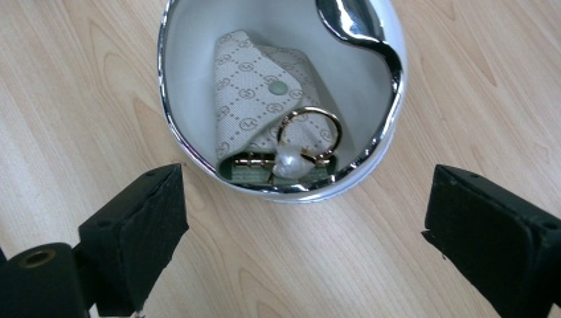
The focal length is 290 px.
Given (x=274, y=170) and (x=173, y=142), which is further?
(x=173, y=142)

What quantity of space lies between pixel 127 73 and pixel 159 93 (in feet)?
0.096

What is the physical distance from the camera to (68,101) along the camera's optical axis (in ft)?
0.711

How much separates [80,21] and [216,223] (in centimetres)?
19.0

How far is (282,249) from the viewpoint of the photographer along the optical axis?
223mm

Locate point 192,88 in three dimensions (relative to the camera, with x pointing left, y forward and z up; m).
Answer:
(0.055, 0.180, 0.044)

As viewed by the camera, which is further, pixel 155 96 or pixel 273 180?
pixel 155 96

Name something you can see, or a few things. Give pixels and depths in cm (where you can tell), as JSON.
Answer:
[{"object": "gold ring", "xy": [307, 133]}, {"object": "beige patterned pouch", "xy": [256, 93], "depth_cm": 15.4}]

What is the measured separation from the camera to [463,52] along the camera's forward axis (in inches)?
10.38

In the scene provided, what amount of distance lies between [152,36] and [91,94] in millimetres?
65

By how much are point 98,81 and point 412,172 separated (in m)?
0.263

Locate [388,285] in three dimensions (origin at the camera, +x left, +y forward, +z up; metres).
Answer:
(-0.087, 0.229, -0.102)

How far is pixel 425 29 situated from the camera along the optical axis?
261mm

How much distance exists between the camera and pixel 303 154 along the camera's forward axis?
0.132 metres

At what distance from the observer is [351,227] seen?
0.757 feet

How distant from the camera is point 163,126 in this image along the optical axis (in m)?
0.223

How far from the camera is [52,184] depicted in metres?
0.209
